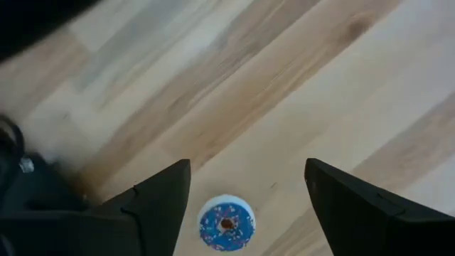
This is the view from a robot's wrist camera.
Q: Aligning with the blue sprinkled donut. Lateral correction? Vertical correction? Reply in plain English.
A: 1.3 centimeters to the left and 9.3 centimeters down to line up with the blue sprinkled donut.
Q: How far back from the lens is the blue sprinkled donut? Reply in plain English.
A: I'd estimate 21.5 centimeters.
